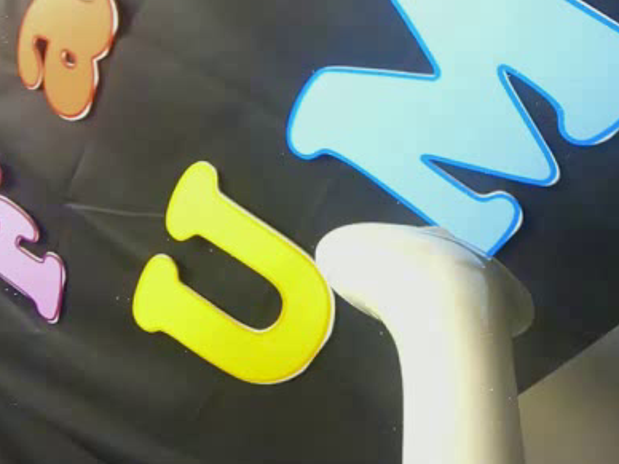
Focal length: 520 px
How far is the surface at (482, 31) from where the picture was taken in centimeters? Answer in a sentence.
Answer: Along the camera's viewing axis, the surface at (482, 31) is 47.0 centimeters out.
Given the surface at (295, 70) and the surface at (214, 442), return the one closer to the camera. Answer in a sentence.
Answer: Looking at the surface at (295, 70) and the surface at (214, 442), the camera sits closer to the surface at (295, 70).
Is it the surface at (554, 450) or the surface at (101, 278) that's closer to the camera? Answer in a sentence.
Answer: Looking at the surface at (554, 450) and the surface at (101, 278), what sits nearer the lens is the surface at (554, 450).
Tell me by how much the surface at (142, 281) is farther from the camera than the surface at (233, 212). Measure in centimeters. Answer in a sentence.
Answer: The depth gap between the surface at (233, 212) and the farther surface at (142, 281) is 11.6 centimeters.
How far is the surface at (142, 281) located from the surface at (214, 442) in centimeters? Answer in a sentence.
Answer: In the real scene, the surface at (142, 281) and the surface at (214, 442) are separated by 36.1 centimeters, point to point.
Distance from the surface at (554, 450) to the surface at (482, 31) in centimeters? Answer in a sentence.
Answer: As the crow flies, the surface at (482, 31) to the surface at (554, 450) is 44.0 centimeters.
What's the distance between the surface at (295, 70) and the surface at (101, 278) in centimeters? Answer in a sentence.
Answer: A straight line from the surface at (295, 70) to the surface at (101, 278) would be 52.4 centimeters long.
